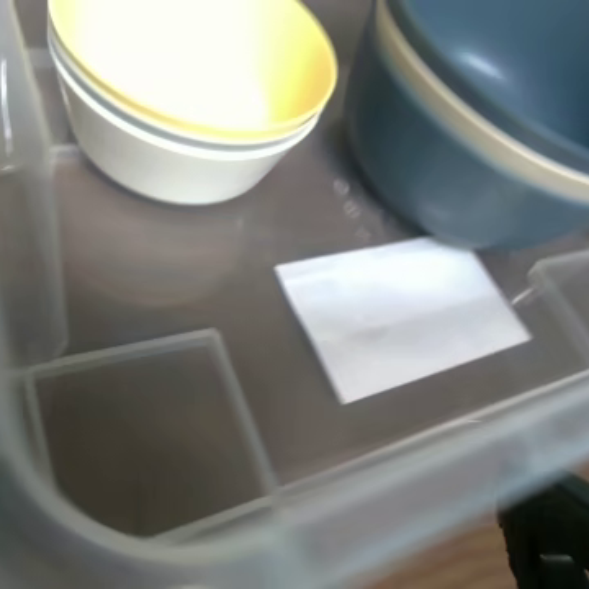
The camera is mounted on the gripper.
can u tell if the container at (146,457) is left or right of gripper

Left, no doubt.

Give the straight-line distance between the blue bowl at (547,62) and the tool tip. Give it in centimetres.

Looks like 33.6 centimetres.

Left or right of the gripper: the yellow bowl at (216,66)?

Left, as far as I can tell.

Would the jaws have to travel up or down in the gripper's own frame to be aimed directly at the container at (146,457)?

It's down in the gripper's frame.

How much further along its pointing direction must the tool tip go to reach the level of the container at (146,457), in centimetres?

Around 7.7 centimetres to go.

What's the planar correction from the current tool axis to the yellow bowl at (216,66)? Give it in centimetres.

You'd move 1.0 centimetres left and 5.8 centimetres up.

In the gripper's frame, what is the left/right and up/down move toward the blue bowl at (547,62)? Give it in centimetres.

It's 18.6 centimetres right and 5.9 centimetres up.

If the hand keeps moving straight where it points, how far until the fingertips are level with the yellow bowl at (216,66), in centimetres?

22.6 centimetres ahead.

